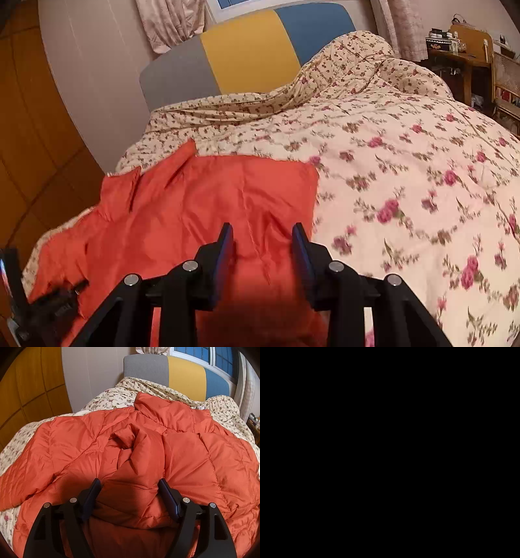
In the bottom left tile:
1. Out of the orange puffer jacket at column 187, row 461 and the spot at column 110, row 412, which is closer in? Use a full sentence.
Of the orange puffer jacket at column 187, row 461 and the spot at column 110, row 412, the lower depth value goes to the orange puffer jacket at column 187, row 461.
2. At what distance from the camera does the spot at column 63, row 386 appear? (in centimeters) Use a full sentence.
The range from the camera to the spot at column 63, row 386 is 95.1 centimeters.
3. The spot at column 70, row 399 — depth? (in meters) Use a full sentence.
Along the camera's viewing axis, the spot at column 70, row 399 is 1.189 meters out.
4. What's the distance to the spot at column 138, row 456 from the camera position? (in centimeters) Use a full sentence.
In this image, the depth of the spot at column 138, row 456 is roughly 10.4 centimeters.
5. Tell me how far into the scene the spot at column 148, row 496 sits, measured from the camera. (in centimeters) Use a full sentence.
The range from the camera to the spot at column 148, row 496 is 8.8 centimeters.
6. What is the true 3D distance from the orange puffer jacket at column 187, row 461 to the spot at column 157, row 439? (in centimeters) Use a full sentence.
The vector from the orange puffer jacket at column 187, row 461 to the spot at column 157, row 439 has a length of 5.0 centimeters.
